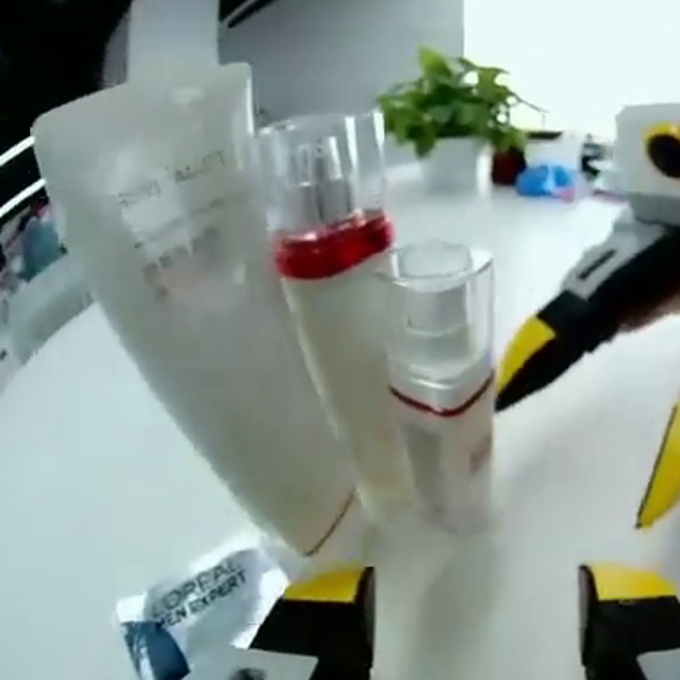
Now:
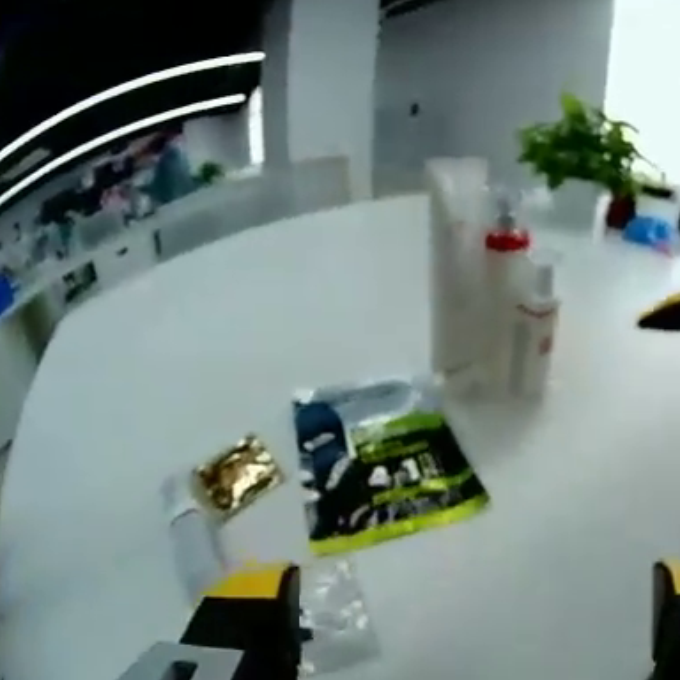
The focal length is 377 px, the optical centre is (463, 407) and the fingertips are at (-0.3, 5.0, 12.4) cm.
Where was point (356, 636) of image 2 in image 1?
out of view
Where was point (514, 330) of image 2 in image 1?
[404, 431]
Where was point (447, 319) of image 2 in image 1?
[241, 466]
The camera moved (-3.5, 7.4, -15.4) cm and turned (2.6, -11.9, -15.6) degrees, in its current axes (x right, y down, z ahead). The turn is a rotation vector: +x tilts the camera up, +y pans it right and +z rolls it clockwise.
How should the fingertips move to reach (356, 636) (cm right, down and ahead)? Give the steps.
In image 1: out of view, so can't triangulate
Estimated depth ~ 16.5 cm
Right of the camera ~ -5.6 cm
Down from the camera ~ 12.0 cm
Offset = (right, down, depth) - fingertips = (-5.6, 12.0, 16.5) - (-0.3, 5.0, 12.4) = (-5.3, 7.0, 4.1) cm
Between the fingers? no
